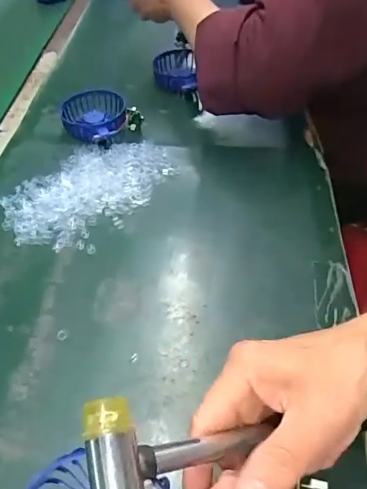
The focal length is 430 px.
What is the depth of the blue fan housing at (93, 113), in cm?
59.7
